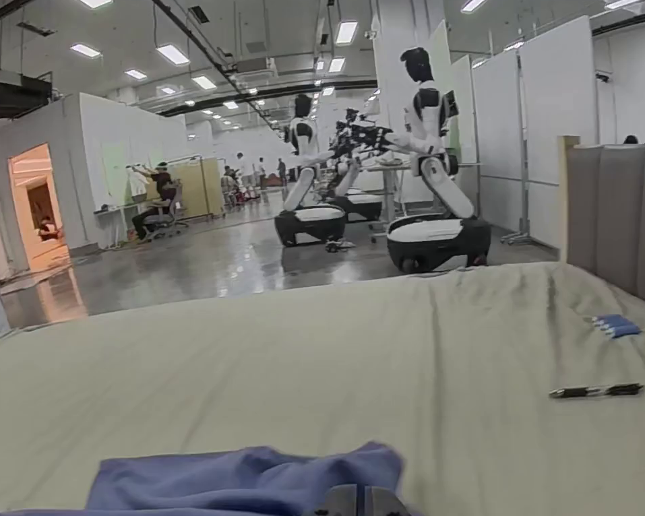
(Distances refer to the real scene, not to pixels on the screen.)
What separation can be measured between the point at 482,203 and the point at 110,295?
13.070ft

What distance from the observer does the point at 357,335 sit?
0.68 meters

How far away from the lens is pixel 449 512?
27.4 centimetres

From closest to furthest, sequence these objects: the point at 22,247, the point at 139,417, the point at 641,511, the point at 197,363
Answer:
the point at 641,511, the point at 139,417, the point at 197,363, the point at 22,247

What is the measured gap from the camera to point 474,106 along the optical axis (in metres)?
3.86

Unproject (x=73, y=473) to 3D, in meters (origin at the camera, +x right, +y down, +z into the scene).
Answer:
(-0.328, 0.254, 0.372)

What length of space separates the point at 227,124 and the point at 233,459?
786.0 centimetres

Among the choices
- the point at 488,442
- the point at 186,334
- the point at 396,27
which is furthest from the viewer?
the point at 396,27

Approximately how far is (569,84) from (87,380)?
3021mm

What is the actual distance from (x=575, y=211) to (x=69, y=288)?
4.95m

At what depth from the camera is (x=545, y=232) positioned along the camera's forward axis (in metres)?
2.83

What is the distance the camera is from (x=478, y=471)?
0.32m

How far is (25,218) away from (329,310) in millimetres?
8169

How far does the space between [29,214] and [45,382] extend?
7960mm

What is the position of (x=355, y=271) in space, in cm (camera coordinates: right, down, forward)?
(24.6, 10.1, 286.4)

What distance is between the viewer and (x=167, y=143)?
750.6 centimetres

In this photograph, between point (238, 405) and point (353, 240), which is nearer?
point (238, 405)

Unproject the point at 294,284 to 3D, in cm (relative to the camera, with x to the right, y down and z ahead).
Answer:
(-20.4, 18.8, 276.2)

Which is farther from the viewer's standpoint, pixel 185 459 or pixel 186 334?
pixel 186 334

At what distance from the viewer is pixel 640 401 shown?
354mm

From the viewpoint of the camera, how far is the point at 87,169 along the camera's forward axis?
622.8 cm

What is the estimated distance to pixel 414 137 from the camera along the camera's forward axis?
251.5 cm

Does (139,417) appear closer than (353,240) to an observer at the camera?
Yes
